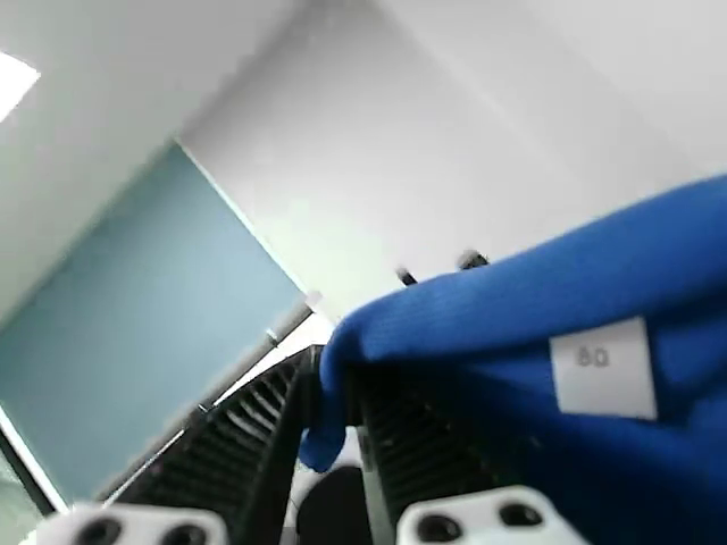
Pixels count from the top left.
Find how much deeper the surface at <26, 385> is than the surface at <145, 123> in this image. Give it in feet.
2.0 ft.
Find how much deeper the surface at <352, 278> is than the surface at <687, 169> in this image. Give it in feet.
1.6 ft.
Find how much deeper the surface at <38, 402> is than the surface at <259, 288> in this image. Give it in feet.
1.2 ft.
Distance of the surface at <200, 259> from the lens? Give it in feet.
8.0 ft.
